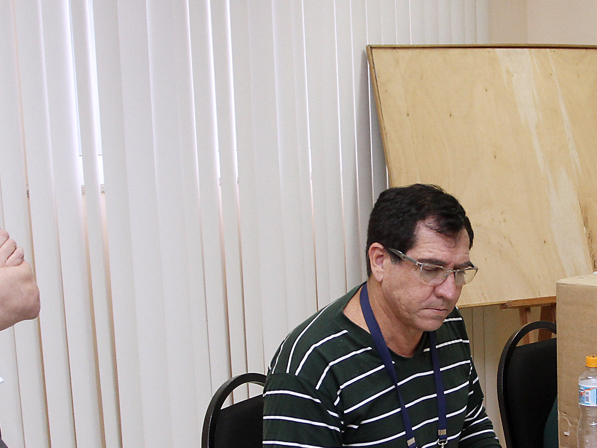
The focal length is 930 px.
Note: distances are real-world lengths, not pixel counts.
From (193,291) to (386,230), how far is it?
1.06 m

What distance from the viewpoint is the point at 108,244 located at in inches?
105

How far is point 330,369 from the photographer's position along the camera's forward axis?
1.83m

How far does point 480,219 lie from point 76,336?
1.60 meters

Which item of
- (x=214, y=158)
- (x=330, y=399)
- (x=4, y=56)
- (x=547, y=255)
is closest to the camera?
(x=330, y=399)

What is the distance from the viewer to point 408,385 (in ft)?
6.41

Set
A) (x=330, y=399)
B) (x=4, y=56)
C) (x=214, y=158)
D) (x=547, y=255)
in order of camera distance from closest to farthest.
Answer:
(x=330, y=399) → (x=4, y=56) → (x=214, y=158) → (x=547, y=255)

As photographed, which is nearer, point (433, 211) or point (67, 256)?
point (433, 211)

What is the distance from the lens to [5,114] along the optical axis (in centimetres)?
245

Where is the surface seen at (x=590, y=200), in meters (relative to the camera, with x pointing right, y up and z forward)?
(1.16, 0.09, 3.63)

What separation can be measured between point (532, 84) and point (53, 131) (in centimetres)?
196

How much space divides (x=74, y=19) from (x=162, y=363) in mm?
1006

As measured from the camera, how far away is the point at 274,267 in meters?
3.12

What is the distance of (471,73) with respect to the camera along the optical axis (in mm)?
3590

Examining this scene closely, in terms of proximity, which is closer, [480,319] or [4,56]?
[4,56]

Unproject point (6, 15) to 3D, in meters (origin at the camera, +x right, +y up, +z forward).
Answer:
(-0.75, 0.53, 2.47)

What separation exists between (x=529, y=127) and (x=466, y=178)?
0.37 metres

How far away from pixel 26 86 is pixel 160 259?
627 millimetres

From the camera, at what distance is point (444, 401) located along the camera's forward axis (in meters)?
2.02

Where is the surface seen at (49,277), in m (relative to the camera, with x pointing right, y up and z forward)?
(-0.67, -0.15, 2.53)

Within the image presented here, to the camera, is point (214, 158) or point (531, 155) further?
point (531, 155)

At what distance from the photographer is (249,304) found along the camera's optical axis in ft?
10.00

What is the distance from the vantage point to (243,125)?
303 cm
